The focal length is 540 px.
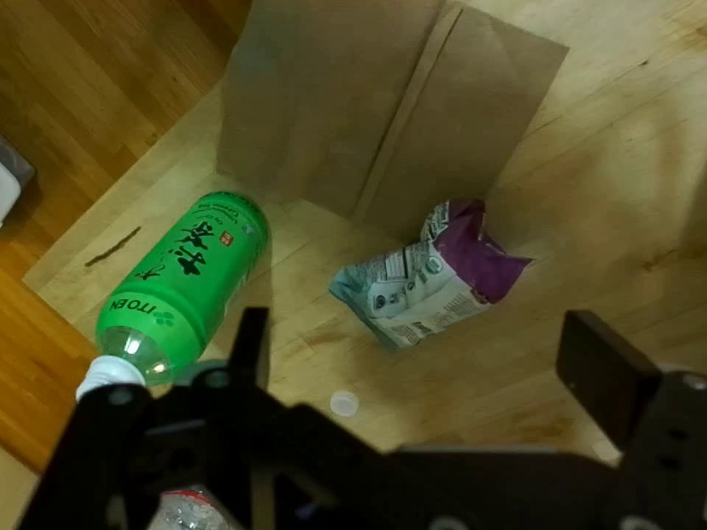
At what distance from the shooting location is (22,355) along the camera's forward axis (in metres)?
2.014

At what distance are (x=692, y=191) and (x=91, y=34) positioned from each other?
4.547 feet

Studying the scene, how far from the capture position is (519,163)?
376 mm

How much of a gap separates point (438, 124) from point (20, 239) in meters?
1.760

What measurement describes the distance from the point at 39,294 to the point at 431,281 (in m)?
0.400

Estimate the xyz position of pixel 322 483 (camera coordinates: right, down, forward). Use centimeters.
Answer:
(-0.5, 3.3, 8.0)

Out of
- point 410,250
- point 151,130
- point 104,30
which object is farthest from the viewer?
point 151,130

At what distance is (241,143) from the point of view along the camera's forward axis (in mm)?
391

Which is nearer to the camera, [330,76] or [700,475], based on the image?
[700,475]

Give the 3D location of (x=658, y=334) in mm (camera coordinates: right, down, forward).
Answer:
(229, 53, 428)

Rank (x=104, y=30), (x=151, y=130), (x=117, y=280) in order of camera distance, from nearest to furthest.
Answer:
1. (x=117, y=280)
2. (x=104, y=30)
3. (x=151, y=130)

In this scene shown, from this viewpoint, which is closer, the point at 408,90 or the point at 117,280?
the point at 408,90

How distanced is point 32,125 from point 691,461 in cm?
174.1

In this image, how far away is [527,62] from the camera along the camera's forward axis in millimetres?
341

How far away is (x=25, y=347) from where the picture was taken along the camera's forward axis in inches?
78.08

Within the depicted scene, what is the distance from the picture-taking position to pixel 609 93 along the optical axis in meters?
0.344

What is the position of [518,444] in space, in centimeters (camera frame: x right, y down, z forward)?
(15.1, 16.6, 51.3)

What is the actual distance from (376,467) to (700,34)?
344 millimetres

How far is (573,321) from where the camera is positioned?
0.517 feet

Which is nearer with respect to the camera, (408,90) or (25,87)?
(408,90)

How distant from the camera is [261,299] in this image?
0.475m

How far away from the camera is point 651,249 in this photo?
39.3 cm

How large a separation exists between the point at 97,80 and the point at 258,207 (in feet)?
3.931
